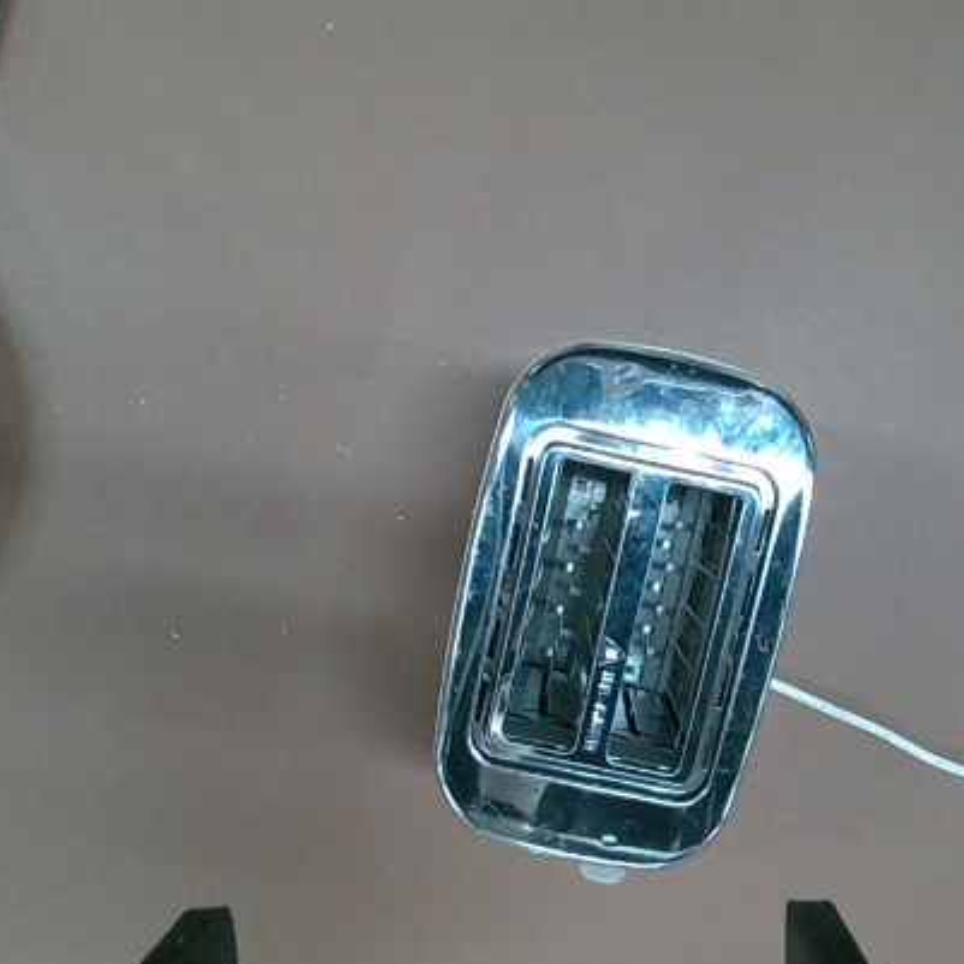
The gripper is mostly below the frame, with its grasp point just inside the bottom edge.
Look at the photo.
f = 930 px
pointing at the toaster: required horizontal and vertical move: Right 38 mm, up 18 mm
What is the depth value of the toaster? About 434 mm
